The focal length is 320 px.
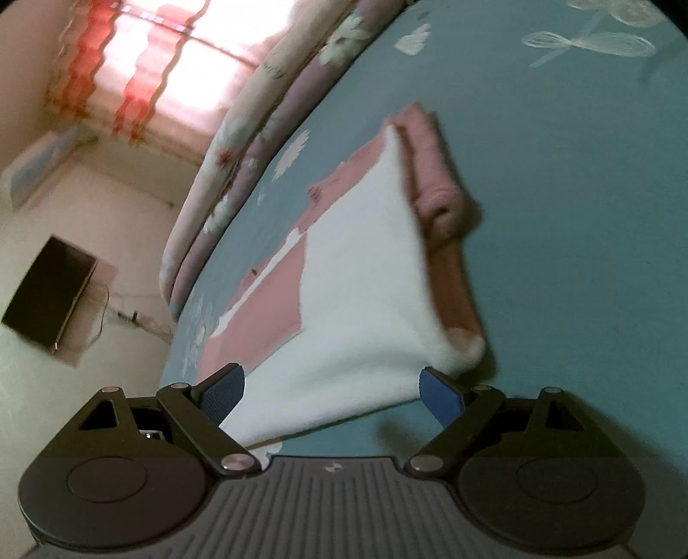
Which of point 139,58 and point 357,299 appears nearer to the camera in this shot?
point 357,299

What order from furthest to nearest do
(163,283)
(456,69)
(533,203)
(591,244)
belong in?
(163,283), (456,69), (533,203), (591,244)

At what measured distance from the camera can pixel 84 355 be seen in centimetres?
139.8

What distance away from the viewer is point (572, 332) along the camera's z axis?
104 mm

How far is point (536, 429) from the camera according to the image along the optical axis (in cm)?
6.1

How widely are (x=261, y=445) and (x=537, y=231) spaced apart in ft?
0.901

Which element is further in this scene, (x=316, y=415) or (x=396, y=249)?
(x=316, y=415)

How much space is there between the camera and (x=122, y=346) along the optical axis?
62.45 inches

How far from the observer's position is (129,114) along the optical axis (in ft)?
6.066

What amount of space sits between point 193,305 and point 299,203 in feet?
2.416

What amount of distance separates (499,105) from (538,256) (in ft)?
0.436

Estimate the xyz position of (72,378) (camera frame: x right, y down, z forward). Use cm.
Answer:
(-146.6, 45.8, 129.5)

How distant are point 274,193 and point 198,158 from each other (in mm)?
2097

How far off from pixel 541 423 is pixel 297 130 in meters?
0.858

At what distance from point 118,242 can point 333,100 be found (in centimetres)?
197.4

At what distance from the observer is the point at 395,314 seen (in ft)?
0.545

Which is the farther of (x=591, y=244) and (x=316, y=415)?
(x=316, y=415)

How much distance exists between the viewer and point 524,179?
14.8 cm

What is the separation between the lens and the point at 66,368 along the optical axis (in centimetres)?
129.1

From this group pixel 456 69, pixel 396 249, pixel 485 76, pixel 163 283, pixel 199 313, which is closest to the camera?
pixel 396 249

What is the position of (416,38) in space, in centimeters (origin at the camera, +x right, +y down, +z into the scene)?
(12.6, -39.6, 36.2)

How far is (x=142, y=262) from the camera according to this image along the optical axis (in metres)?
1.923

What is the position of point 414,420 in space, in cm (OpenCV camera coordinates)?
(4.1, 6.5, 15.5)
